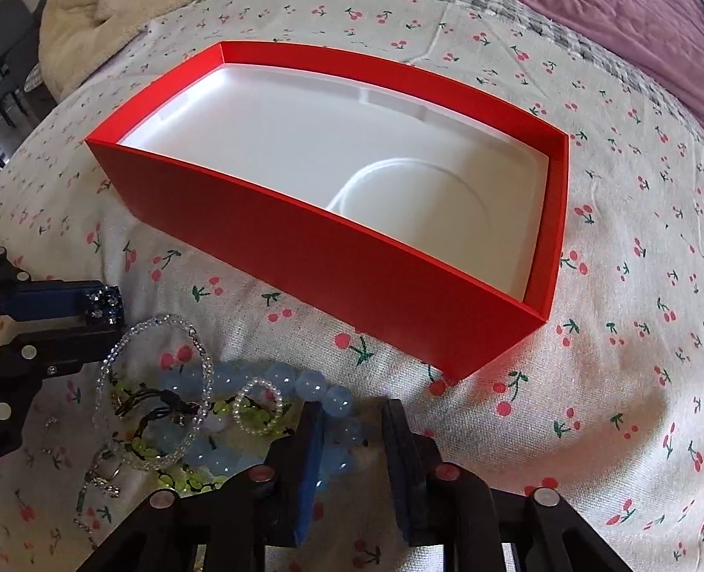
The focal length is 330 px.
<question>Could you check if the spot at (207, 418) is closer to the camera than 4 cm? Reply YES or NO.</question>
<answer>NO</answer>
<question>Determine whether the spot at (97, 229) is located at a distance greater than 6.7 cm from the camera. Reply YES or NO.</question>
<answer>YES</answer>
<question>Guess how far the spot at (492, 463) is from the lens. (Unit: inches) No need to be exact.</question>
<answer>The distance from the camera to the spot at (492, 463) is 4 in.</answer>
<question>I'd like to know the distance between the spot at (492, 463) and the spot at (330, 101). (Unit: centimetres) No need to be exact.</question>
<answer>The spot at (492, 463) and the spot at (330, 101) are 16 cm apart.</answer>
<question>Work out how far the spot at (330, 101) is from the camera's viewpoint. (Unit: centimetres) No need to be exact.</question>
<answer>The spot at (330, 101) sits 13 cm from the camera.</answer>
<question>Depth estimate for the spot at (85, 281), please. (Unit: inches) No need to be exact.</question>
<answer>The estimated depth of the spot at (85, 281) from the camera is 5 in.</answer>
